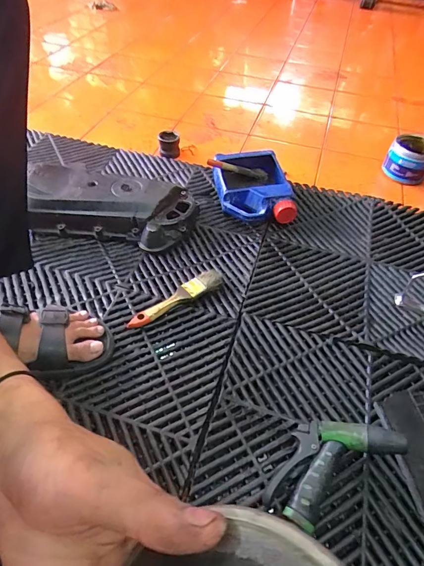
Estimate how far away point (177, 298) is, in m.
0.600
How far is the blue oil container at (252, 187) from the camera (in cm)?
77.6
